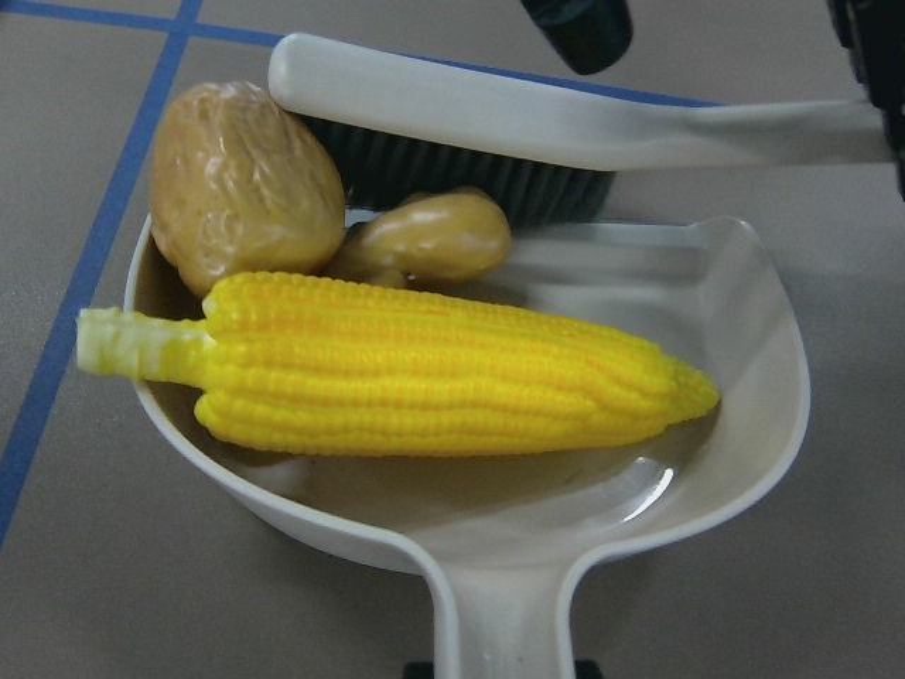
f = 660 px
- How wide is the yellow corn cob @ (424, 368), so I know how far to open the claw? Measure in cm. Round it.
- about 5 centimeters
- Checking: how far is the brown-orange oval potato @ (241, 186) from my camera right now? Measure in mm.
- about 185 millimeters
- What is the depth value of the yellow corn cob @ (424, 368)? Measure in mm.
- about 189 millimeters
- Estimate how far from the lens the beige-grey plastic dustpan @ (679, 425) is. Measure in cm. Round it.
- about 25 centimeters
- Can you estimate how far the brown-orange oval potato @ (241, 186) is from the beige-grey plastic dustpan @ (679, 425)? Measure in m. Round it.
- about 0.18 meters
